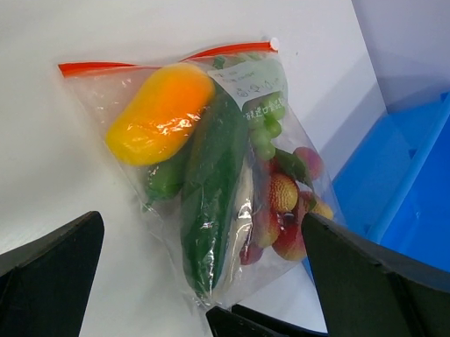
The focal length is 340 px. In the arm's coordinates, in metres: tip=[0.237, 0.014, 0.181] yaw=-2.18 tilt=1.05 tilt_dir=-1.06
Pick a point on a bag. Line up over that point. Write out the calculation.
Bag: pixel (224, 169)
Spot straight below the gripper: (79, 205)
Error right in the picture ≈ 0.090 m
Error up in the picture ≈ 0.032 m
Picture right, in the arm's axes = (cos(yaw), sin(yaw)) = (cos(-2.18), sin(-2.18)) = (-0.572, -0.820)
Picture up, in the arm's axes = (-sin(yaw), cos(yaw)) = (0.820, -0.572)
Move = error right × picture right + error up × picture up = 0.090 × (-0.572, -0.820) + 0.032 × (0.820, -0.572) = (-0.025, -0.092) m
Target = tip + move = (0.237, 0.014) + (-0.025, -0.092) = (0.212, -0.078) m
Length of the move = √((-0.025)² + (-0.092)²) = 0.095 m
Lined up to begin with (within 0.02 m)? 0.095 ≥ 0.02, so no
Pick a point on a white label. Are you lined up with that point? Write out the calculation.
White label: pixel (249, 80)
Spot straight below the gripper: (79, 205)
Error right in the picture ≈ 0.133 m
Error up in the picture ≈ 0.119 m
Picture right, in the arm's axes = (cos(yaw), sin(yaw)) = (cos(-2.18), sin(-2.18)) = (-0.572, -0.820)
Picture up, in the arm's axes = (-sin(yaw), cos(yaw)) = (0.820, -0.572)
Move = error right × picture right + error up × picture up = 0.133 × (-0.572, -0.820) + 0.119 × (0.820, -0.572) = (0.022, -0.177) m
Target = tip + move = (0.237, 0.014) + (0.022, -0.177) = (0.259, -0.163) m
Length of the move = √(0.022² + (-0.177)²) = 0.178 m
Lined up (within 0.02 m)? 0.178 ≥ 0.02, so no
